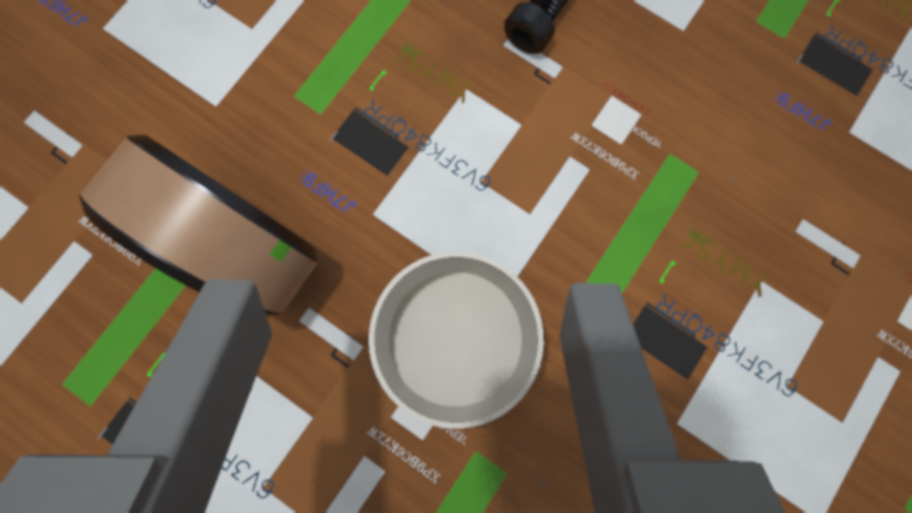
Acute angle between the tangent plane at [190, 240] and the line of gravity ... 68 deg
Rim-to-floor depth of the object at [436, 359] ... 4 cm
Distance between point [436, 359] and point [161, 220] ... 13 cm
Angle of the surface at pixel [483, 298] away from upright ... 90 deg
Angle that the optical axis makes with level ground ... 81 deg
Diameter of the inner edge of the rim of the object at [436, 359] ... 7 cm
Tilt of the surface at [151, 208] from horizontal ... 1 deg
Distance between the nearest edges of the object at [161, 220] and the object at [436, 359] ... 3 cm
